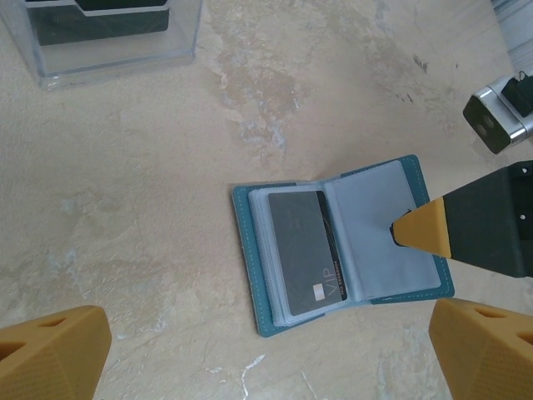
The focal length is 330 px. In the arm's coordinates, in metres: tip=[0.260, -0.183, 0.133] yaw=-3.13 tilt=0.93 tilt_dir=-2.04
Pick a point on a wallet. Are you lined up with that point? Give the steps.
Wallet: pixel (322, 254)
Going straight down, the gripper lands at: (160, 312)
Gap right in the image ≈ 0.112 m
Gap up in the image ≈ 0.042 m
Image right, in the arm's axes = (cos(yaw), sin(yaw)) = (cos(-3.13), sin(-3.13)) = (-1.000, -0.012)
Image up, in the arm's axes = (-sin(yaw), cos(yaw)) = (0.012, -1.000)
Move = gap right * image right + gap up * image up = 0.112 * (-1.000, -0.012) + 0.042 * (0.012, -1.000) = (-0.111, -0.043) m
Target = tip + move = (0.260, -0.183) + (-0.111, -0.043) = (0.149, -0.226) m
Length of the move = sqrt((-0.111)^2 + (-0.043)^2) = 0.119 m
Lined up (within 0.02 m)? 0.119 >= 0.02, so no
